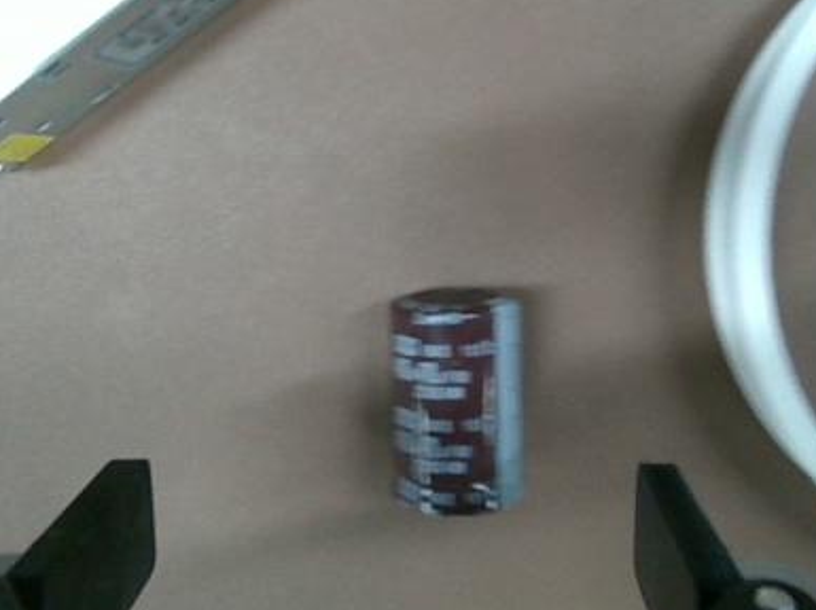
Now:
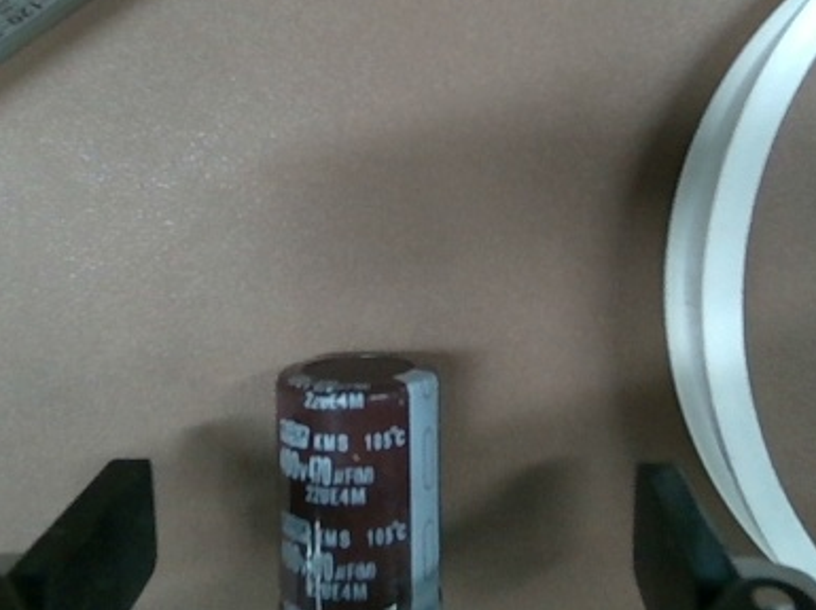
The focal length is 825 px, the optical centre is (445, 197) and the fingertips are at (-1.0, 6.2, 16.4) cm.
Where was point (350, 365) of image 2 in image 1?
[448, 294]
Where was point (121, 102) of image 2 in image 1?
[260, 86]
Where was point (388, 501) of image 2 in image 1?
[482, 397]
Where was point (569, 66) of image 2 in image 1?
[626, 50]
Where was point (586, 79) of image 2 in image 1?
[640, 61]
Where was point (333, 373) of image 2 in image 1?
[435, 299]
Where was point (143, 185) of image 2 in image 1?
[278, 152]
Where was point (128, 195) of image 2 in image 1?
[266, 161]
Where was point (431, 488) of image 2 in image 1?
[515, 390]
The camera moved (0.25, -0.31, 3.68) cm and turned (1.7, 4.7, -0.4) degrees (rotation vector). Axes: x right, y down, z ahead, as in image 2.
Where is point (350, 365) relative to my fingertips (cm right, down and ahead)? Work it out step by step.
Match in image 1: (448, 294)
Lens distortion: small
Without the rotation = (448, 294) rotated by (-1.7, -4.7, 0.4) degrees = (379, 319)
Disparity in y = 319 − 365 = -46 px
Pixels from centre = 319 − 197 = 122 px
Depth = (focal length × move down − pixels from centre × move ahead) ÷ disparity = (825 × (-0.31) − 122 × 3.68) ÷ (-46) = (-255.75 − 448.96) ÷ (-46) = -704.71 ÷ (-46) = 15.3 cm
Right of the camera = (x − centre x) × depth ÷ focal length = (350 − 445) × 15.3 ÷ 825 = -1.8 cm
Down from the camera = (y − centre y) × depth ÷ focal length = (365 − 197) × 15.3 ÷ 825 = 3.1 cm
From the fingertips = (right, down, depth) − fingertips = (-1.8, 3.1, 15.3) − (-1.0, 6.2, 16.4) = (-0.8, -3.1, -1.1) cm
Between the fingers? no
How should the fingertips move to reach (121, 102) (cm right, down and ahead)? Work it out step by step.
Match in image 1: (260, 86)
Lens distortion: small
Without the rotation = (260, 86) rotated by (-1.7, -4.7, 0.4) degrees = (189, 107)
Disparity in x = 189 − 121 = 68 px
Pixels from centre = 189 − 445 = -256 px
Depth = (focal length × move right − pixels from centre × move ahead) ÷ disparity = (825 × 0.25 − (-256) × 3.68) ÷ 68 = (206.25 − (-942.08)) ÷ 68 = 1148.33 ÷ 68 = 16.9 cm
Right of the camera = (x − centre x) × depth ÷ focal length = (121 − 445) × 16.9 ÷ 825 = -6.6 cm
Down from the camera = (y − centre y) × depth ÷ focal length = (102 − 197) × 16.9 ÷ 825 = -1.9 cm
From the fingertips = (right, down, depth) − fingertips = (-6.6, -1.9, 16.9) − (-1.0, 6.2, 16.4) = (-5.6, -8.1, 0.5) cm
Between the fingers? no
